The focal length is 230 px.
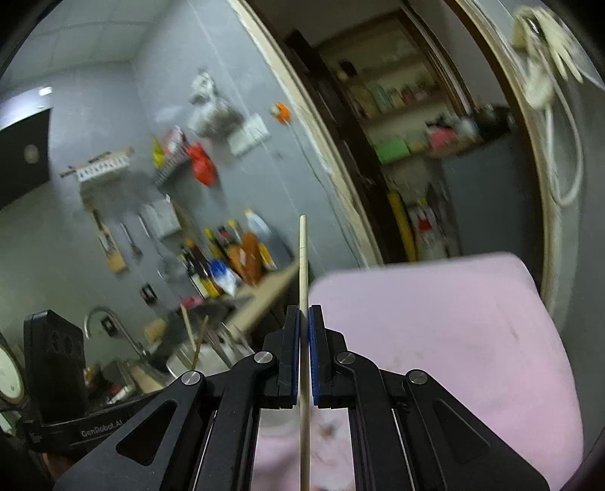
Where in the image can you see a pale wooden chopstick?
[303,257]

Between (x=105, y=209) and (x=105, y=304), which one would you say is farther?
(x=105, y=209)

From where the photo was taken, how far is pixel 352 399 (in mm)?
64

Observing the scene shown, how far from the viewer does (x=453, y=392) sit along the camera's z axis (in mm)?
185

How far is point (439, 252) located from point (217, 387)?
70.24 inches

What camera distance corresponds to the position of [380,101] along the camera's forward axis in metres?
1.511

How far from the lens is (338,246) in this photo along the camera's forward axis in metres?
0.817

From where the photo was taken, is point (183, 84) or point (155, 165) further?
point (155, 165)

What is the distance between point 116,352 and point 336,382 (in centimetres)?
96.6

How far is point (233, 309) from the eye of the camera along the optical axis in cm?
72.8

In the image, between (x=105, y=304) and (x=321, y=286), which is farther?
(x=105, y=304)

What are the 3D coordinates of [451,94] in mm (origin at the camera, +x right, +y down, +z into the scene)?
(1131, -1176, 1156)

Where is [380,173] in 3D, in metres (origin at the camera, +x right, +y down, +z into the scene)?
(0.592, -0.587, 1.585)

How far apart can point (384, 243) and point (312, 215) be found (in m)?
0.317

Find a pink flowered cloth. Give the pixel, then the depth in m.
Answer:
[435, 321], 0.301 m

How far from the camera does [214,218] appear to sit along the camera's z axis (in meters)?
1.009

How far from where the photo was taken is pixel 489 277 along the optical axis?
30.0 centimetres

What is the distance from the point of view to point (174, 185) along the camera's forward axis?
3.362 ft

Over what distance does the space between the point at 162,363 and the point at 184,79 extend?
1.125m
